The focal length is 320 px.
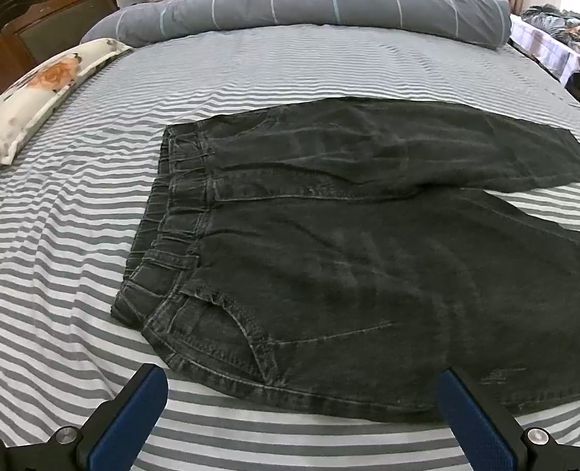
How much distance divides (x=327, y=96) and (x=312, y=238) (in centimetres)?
29.7

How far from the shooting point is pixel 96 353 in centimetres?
23.2

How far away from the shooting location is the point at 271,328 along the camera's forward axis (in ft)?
0.798

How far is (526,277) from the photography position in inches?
10.26

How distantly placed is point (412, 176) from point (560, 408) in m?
0.293

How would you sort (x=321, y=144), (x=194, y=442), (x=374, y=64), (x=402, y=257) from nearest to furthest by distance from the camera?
(x=194, y=442) < (x=402, y=257) < (x=321, y=144) < (x=374, y=64)

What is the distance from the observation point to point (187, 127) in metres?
0.418

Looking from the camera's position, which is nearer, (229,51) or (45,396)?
(45,396)

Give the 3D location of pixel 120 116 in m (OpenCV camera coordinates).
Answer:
(-0.311, -0.228, 0.508)

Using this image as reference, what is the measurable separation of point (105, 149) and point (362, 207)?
1.307 ft

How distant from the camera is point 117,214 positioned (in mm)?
340

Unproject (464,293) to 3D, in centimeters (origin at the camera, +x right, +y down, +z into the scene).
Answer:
(15.6, 4.9, 25.4)

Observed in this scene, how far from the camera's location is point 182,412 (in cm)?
21.0

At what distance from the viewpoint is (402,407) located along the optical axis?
0.669 feet

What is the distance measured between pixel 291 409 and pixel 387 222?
196 millimetres

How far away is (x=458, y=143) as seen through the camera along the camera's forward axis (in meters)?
0.386

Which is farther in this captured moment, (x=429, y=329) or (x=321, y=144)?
(x=321, y=144)

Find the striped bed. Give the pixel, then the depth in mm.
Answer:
(39, 242), 316 mm
